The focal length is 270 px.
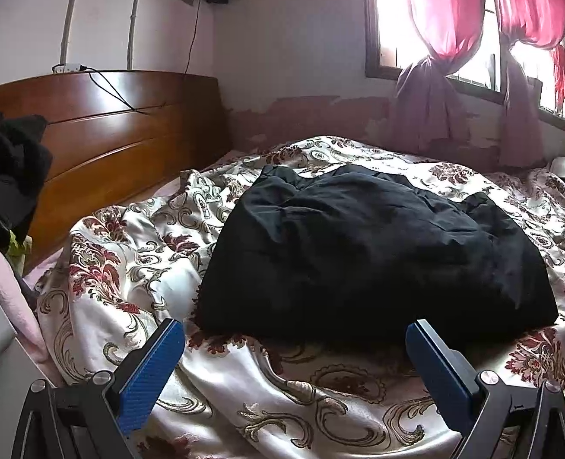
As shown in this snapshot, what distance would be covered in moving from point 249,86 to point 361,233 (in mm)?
1645

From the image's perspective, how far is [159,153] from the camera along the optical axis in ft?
3.516

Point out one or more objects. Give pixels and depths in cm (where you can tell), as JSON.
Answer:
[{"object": "pink cloth", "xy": [6, 282]}, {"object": "floral bedspread", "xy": [135, 247]}, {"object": "wooden headboard", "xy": [118, 134], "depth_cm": 81.1}, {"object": "large black garment", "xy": [365, 247], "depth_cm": 31.6}]

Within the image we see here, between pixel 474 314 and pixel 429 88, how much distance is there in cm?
150.1

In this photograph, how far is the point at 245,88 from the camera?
1620 millimetres

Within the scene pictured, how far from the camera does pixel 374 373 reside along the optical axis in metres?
0.260

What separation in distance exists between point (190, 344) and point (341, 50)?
1740 mm

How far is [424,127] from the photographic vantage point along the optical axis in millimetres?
1315

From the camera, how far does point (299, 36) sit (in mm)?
1401

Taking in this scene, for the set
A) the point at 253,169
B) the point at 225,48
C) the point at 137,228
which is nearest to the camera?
the point at 137,228

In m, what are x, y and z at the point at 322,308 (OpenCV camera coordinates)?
(0.044, 0.089, 0.289)

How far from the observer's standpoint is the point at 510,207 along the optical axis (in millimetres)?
557

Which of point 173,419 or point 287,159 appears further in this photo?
point 287,159

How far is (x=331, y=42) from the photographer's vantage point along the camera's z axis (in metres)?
1.365

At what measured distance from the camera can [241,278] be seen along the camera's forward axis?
1.105 ft

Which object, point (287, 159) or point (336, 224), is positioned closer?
point (336, 224)

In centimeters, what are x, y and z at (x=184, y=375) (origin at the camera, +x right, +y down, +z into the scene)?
(-10.9, 15.7, 24.4)

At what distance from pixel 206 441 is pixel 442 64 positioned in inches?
74.46
